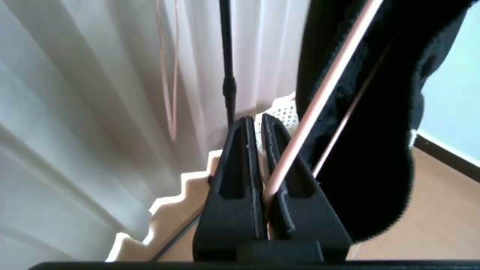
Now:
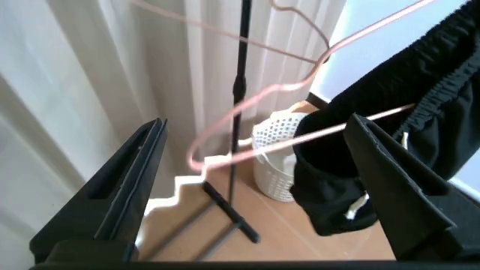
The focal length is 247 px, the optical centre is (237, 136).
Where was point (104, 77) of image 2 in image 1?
[92, 87]
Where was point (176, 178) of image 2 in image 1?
[182, 175]
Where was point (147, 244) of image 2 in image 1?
[155, 243]
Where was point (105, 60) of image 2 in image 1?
[90, 71]
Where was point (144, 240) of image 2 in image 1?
[153, 238]
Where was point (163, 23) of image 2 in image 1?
[145, 26]
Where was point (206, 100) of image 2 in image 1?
[203, 96]
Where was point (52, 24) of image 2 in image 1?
[29, 40]
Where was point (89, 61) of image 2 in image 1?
[74, 72]
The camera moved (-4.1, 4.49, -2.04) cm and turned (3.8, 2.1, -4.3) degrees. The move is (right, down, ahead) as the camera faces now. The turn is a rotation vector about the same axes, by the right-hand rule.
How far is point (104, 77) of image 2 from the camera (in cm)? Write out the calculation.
Same point in image 1: (92, 87)
Lens distortion: small
With the camera's turn undone = (92, 87) rotated by (-3.8, -2.1, 4.3) degrees = (85, 92)
Disparity in x = 85 - 104 = -19 px
Pixels from centre = 85 - 237 = -152 px
Depth = (focal length * move right - pixels from centre * move ahead) / disparity = (247 * (-4.1) - (-152) * (-2.04)) / (-19) = (-1012.7 - 310.08) / (-19) = -1322.78 / (-19) = 69.6 cm
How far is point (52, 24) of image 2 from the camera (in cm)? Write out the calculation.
Same point in image 1: (29, 40)
Lens distortion: small
With the camera's turn undone = (29, 40) rotated by (-3.8, -2.1, 4.3) degrees = (26, 40)
Disparity in x = 26 - 52 = -26 px
Pixels from centre = 26 - 237 = -211 px
Depth = (focal length * move right - pixels from centre * move ahead) / disparity = (247 * (-4.1) - (-211) * (-2.04)) / (-26) = (-1012.7 - 430.44) / (-26) = -1443.14 / (-26) = 55.5 cm
